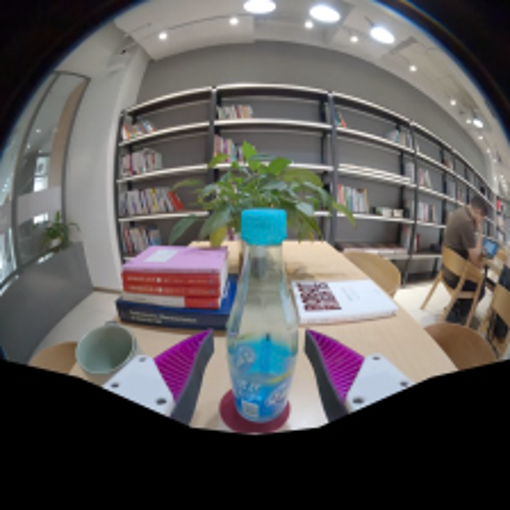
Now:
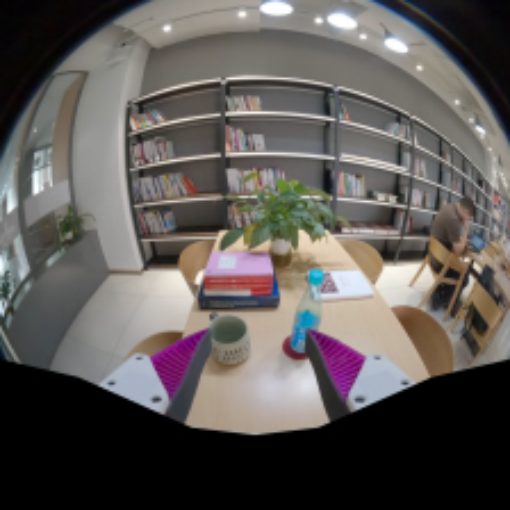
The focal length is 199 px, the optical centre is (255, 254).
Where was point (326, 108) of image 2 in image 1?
[322, 116]
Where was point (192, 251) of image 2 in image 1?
hidden
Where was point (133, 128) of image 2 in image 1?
[124, 138]
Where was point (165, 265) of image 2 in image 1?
hidden
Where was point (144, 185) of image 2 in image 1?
[130, 199]
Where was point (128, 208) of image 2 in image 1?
[113, 221]
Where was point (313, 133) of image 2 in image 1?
[309, 145]
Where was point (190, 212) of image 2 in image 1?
hidden
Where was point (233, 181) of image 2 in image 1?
hidden
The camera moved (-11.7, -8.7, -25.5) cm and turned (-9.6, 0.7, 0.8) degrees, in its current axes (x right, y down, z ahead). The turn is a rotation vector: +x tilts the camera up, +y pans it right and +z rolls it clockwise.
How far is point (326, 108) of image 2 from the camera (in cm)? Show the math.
Same point in image 1: (322, 116)
Lens distortion: too large to triangulate
Depth by eye ≈ 162.1 cm
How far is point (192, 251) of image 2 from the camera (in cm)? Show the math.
Same point in image 1: hidden, so can't triangulate
Depth by eye ≈ 104.7 cm
